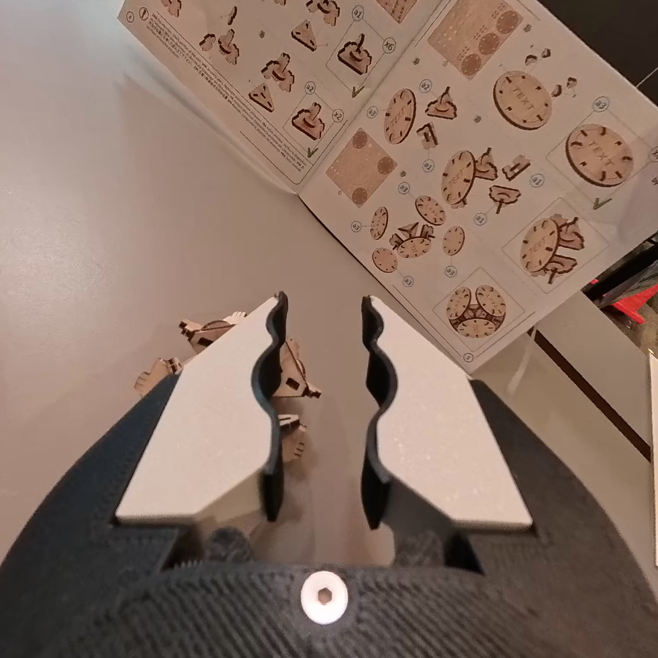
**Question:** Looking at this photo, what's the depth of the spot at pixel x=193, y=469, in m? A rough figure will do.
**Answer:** Roughly 0.07 metres from the viewpoint.

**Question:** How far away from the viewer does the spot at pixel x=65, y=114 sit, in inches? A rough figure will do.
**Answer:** That's 9 inches.

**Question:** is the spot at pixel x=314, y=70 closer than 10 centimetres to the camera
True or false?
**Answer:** false

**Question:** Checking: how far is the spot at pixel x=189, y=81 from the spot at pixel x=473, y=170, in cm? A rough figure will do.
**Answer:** Around 21 centimetres.

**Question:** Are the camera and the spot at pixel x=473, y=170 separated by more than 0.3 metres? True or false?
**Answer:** false

